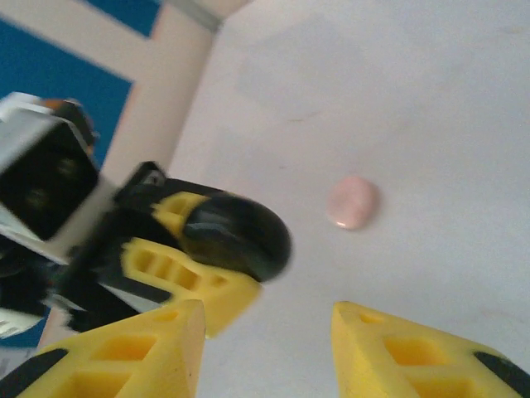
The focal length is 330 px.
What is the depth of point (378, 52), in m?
0.348
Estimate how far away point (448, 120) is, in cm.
26.2
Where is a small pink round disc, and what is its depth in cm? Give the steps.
Location: (352, 202)
Edges: (340, 226), (363, 179)
Apparent span = sqrt((363 - 340)**2 + (226 - 179)**2) = 52 px
Actual span ~ 4.7 cm
Depth = focal length * actual span / apparent span = 330 * 4.7 / 52 = 29.8 cm
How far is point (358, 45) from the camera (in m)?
0.375
